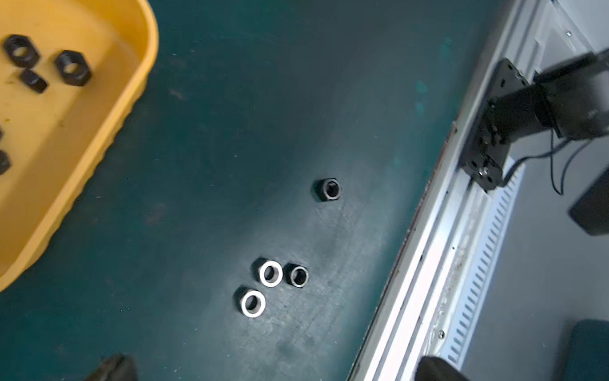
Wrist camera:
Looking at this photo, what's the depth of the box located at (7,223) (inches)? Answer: 8.2in
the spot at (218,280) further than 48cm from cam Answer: no
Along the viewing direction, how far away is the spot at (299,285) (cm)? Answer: 30.3cm
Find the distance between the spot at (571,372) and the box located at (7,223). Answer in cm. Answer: 70.2cm
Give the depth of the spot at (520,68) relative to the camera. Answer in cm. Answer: 52.1cm
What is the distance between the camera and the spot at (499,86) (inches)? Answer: 19.0in
